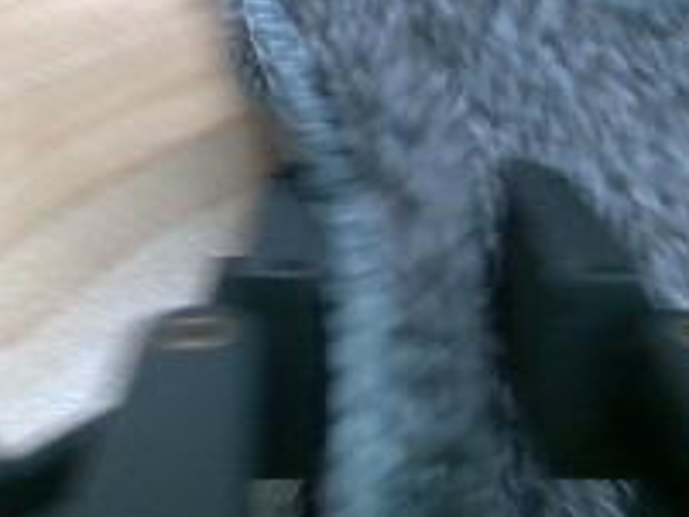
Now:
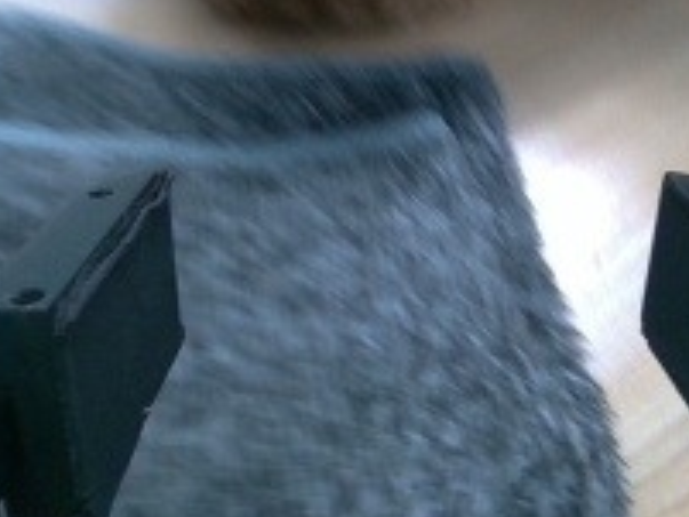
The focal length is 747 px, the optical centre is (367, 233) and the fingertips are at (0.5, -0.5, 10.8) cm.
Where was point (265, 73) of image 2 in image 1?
out of view
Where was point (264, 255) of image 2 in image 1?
[668, 98]
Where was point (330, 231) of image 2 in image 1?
out of view
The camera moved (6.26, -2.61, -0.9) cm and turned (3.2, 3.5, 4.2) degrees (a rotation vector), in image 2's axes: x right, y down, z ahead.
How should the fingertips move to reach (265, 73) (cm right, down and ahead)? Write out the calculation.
In image 1: out of view, so can't triangulate
Estimated depth ≈ 18.2 cm
Right of the camera = (x - centre x) × depth / focal length = (265 - 367) × 18.2 / 747 = -2.5 cm
Down from the camera = (y - centre y) × depth / focal length = (73 - 233) × 18.2 / 747 = -3.9 cm
From the fingertips = (right, down, depth) - fingertips = (-2.5, -3.9, 18.2) - (0.5, -0.5, 10.8) = (-3.0, -3.4, 7.4) cm
Would closing now pinch that exact spot? no
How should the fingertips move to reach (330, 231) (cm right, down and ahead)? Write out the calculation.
In image 1: out of view, so can't triangulate
Estimated depth ≈ 16.4 cm
Right of the camera = (x - centre x) × depth / focal length = (330 - 367) × 16.4 / 747 = -0.8 cm
Down from the camera = (y - centre y) × depth / focal length = (231 - 233) × 16.4 / 747 = 0.0 cm
From the fingertips = (right, down, depth) - fingertips = (-0.8, 0.0, 16.4) - (0.5, -0.5, 10.8) = (-1.3, 0.5, 5.6) cm
Would closing now pinch that exact spot? no
